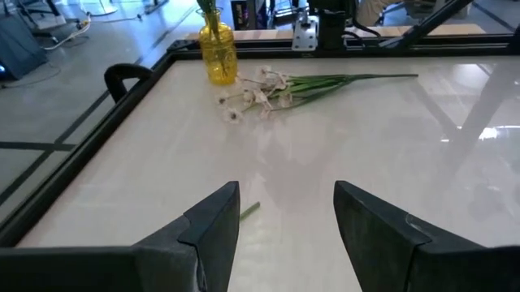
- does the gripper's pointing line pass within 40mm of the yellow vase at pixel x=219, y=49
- Nope.
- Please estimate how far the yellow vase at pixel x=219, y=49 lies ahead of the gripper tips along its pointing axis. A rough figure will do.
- 411mm.
